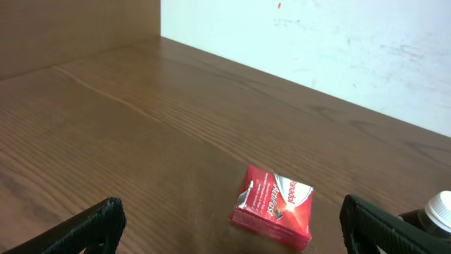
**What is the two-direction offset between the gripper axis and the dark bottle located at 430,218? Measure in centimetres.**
Right by 17.4 centimetres and down by 8.3 centimetres

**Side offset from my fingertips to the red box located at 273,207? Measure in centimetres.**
Right by 5.0 centimetres

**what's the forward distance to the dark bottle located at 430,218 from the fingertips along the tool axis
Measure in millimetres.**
70 millimetres

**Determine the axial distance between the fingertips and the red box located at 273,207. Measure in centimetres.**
11.4 centimetres

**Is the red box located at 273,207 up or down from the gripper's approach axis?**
Down

